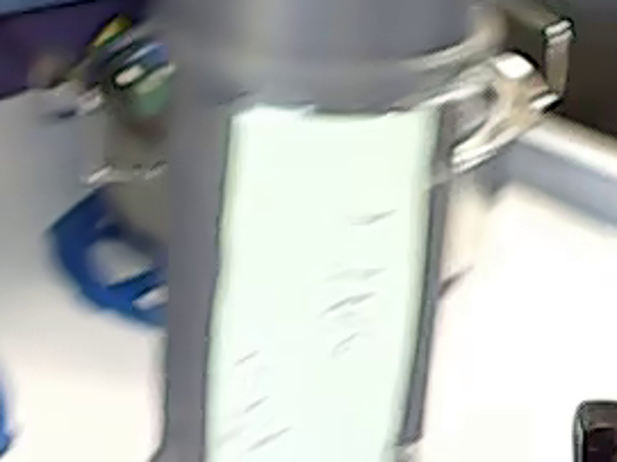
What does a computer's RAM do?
Holds data temporarily while in use

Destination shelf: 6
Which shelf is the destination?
Shelf 6

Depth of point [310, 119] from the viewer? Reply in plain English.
0.183 m.

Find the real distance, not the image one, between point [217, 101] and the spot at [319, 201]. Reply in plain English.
They're about 0.018 m apart.

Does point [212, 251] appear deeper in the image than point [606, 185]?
Nope

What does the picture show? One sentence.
A blurry close-up shows a dark grey upright object with a pale greenish panel and a shiny fitting, with a blue curved item behind it on a white surface.

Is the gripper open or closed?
Can't tell from this view

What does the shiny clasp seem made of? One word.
Metal

